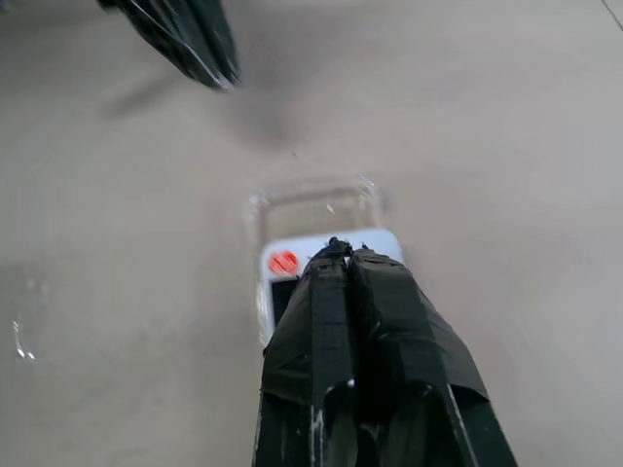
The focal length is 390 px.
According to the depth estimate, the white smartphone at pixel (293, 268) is 0.153 m from the camera.
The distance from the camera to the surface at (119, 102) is 0.194 m.
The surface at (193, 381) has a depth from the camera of 0.146 m.
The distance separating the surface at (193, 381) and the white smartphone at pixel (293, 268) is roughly 0.058 m.
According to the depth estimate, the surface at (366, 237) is 0.159 m from the camera.
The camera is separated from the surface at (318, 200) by 0.168 m.
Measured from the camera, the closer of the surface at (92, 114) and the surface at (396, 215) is the surface at (396, 215).
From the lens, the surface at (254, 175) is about 0.176 m away.
